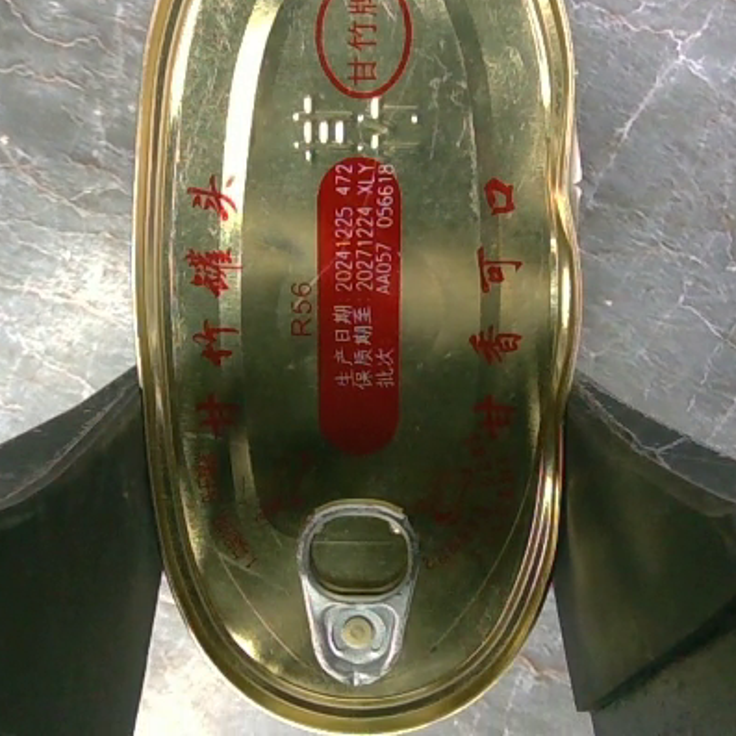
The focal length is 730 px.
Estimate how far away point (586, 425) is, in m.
0.11
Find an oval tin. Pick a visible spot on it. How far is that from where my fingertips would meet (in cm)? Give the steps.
Where the fingertips would meet: pixel (356, 375), depth ≈ 14.9 cm
Oval tin: pixel (358, 271), depth ≈ 11.7 cm
Ahead = object depth - fingertip depth = 11.7 - 14.9 = -3.2 cm
Right of the fingertips ≈ 0.1 cm
Down from the fingertips ≈ -2.0 cm
Total distance = √(ahead² + right² + down²) = √((-3.2)² + 0.1² + (-2.0)²) = 3.8 cm
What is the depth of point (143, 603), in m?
0.12
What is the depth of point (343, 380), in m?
0.12
